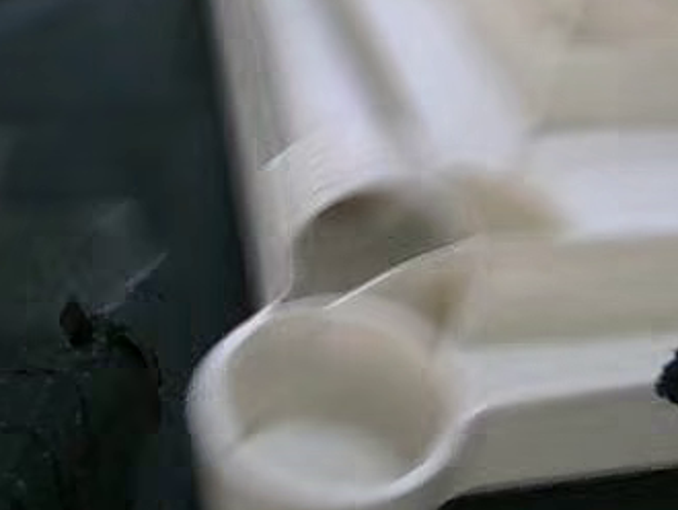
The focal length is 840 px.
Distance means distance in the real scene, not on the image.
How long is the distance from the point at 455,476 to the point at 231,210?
13.1 cm

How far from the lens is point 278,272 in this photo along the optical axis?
0.726 ft

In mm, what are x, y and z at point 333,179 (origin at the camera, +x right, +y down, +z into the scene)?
(-1, -20, 227)

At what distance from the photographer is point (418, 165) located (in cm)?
24.0

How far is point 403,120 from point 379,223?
0.06 meters

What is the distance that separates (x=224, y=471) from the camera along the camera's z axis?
172 millimetres

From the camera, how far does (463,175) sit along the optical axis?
0.25 meters

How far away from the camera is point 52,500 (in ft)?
0.23

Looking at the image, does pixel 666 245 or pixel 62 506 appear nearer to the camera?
pixel 62 506

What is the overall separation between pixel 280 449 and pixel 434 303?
52mm

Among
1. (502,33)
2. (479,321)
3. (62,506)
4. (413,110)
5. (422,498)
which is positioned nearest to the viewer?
(62,506)

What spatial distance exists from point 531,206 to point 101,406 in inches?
7.08

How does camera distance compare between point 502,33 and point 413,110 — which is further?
point 502,33

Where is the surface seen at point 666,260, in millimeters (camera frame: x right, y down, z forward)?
(90, 2, 230)

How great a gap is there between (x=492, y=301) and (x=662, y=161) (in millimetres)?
137

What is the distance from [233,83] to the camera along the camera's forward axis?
0.34 meters

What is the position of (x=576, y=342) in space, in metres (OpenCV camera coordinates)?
(0.065, 0.024, 0.230)

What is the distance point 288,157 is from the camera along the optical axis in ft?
0.81

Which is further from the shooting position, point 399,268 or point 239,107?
point 239,107

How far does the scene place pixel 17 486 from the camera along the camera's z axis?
0.07 meters

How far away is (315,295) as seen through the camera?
0.21 m

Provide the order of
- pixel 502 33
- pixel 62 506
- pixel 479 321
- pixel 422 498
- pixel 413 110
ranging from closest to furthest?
1. pixel 62 506
2. pixel 422 498
3. pixel 479 321
4. pixel 413 110
5. pixel 502 33

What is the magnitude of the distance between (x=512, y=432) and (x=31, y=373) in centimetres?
12.9
